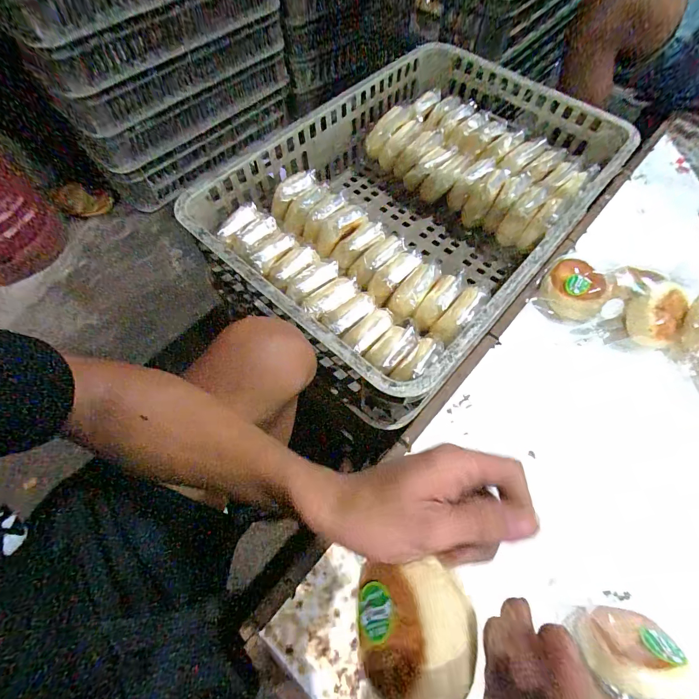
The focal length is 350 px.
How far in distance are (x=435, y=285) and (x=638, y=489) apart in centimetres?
37.3

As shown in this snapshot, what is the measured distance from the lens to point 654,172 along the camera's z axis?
2.290ft

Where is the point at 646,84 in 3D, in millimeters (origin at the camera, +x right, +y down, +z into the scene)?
(645, -577, 762)

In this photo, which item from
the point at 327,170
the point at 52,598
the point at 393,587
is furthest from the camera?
the point at 327,170

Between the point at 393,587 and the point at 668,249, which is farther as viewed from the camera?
the point at 668,249

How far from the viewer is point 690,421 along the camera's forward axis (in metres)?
0.47

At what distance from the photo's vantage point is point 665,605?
0.39 metres

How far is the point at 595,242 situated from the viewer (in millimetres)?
597

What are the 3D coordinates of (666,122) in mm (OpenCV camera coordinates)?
(676, -484, 748)

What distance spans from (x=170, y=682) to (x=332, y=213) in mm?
570

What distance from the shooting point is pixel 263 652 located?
367 millimetres

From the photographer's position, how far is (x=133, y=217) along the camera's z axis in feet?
1.42

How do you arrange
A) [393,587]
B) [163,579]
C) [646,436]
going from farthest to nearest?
1. [646,436]
2. [163,579]
3. [393,587]

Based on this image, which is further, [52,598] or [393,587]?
[52,598]

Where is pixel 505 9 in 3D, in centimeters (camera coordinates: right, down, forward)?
(37.1, -80.9, 83.2)

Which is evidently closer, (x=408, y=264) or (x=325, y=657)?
(x=325, y=657)

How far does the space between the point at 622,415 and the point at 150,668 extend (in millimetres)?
624

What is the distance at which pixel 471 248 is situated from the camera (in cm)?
61.0

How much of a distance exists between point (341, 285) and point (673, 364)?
49.4cm

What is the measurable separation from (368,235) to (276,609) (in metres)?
0.49

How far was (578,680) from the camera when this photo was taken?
14.5 cm

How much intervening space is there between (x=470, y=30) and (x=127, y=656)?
132.4cm

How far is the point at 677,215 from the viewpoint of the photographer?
25.48 inches
